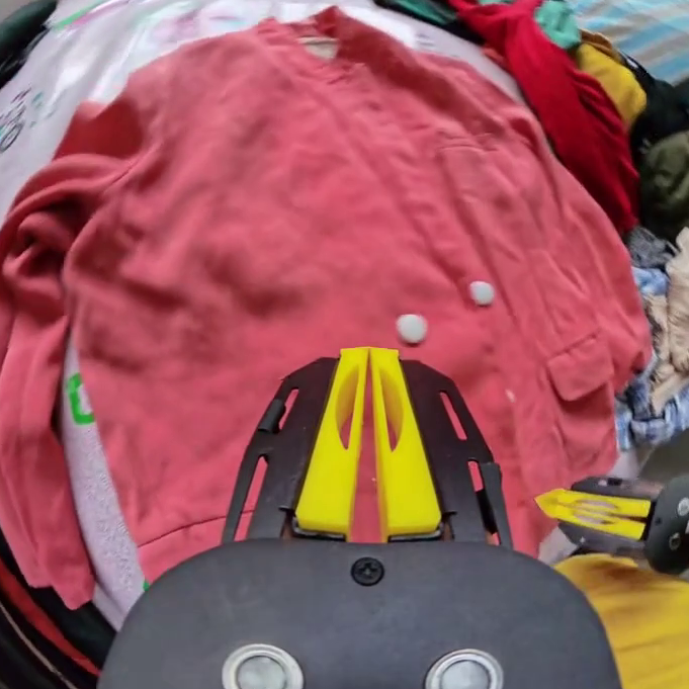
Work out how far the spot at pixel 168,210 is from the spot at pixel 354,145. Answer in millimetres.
approximately 191 mm
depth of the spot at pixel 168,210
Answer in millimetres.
approximately 199 mm
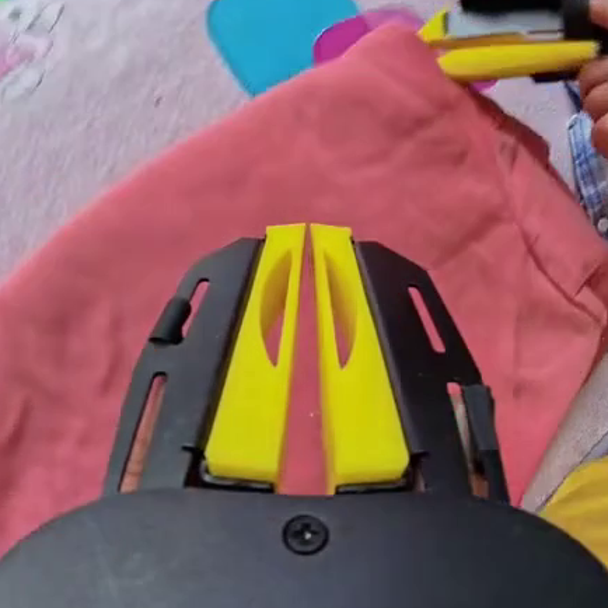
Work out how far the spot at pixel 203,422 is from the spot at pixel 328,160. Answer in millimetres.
approximately 219 mm
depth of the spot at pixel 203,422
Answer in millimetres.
approximately 72 mm
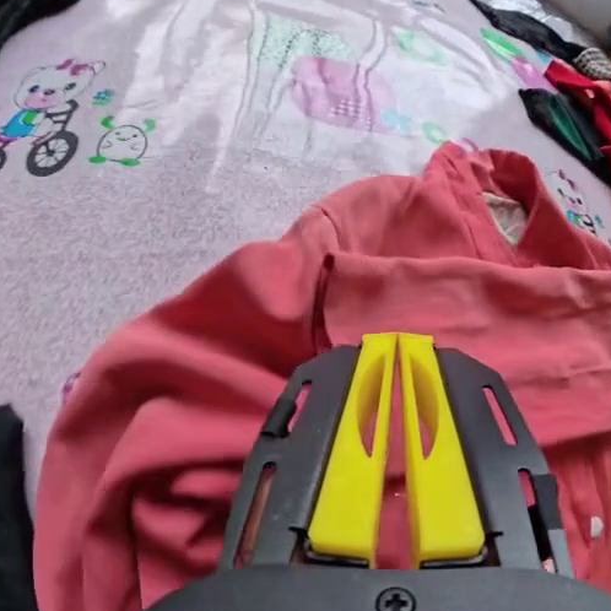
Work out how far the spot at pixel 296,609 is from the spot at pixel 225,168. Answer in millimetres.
approximately 328 mm
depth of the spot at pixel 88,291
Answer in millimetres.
approximately 251 mm
